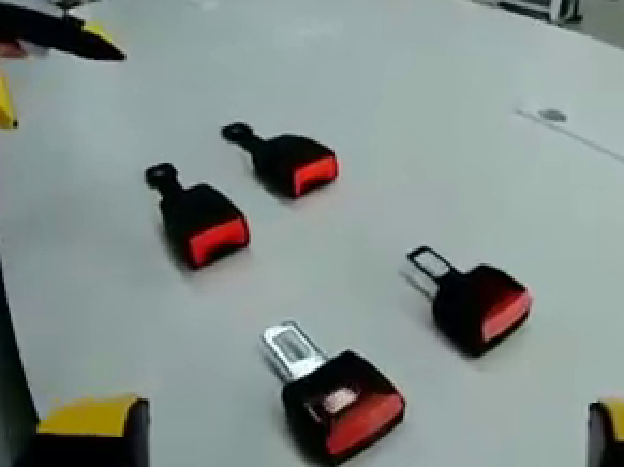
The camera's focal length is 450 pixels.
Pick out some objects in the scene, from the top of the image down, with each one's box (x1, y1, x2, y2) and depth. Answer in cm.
- black seat belt buckle: [221, 122, 339, 199]; 36.2 cm
- black seat belt buckle: [146, 163, 251, 270]; 29.7 cm
- black seat belt buckle: [407, 246, 532, 358]; 24.8 cm
- black seat belt buckle: [262, 321, 405, 467]; 19.8 cm

